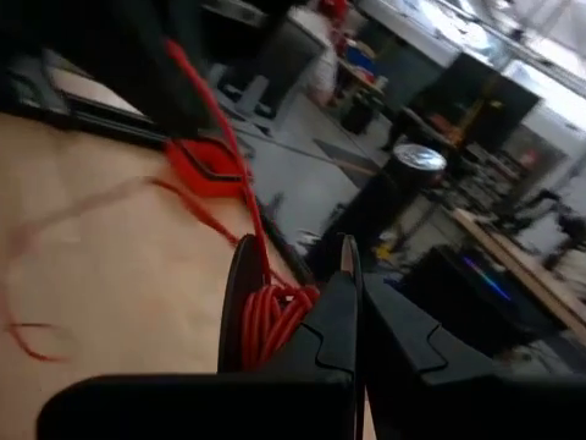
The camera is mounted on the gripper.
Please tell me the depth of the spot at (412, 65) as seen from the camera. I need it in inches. ~207.8 inches
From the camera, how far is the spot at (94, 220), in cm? ~46.9 centimetres
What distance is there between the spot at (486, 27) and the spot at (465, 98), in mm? ~3219 millimetres
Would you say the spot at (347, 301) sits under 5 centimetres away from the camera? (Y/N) N
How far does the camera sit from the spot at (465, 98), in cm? ~256.9 centimetres
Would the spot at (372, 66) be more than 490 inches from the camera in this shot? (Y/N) N
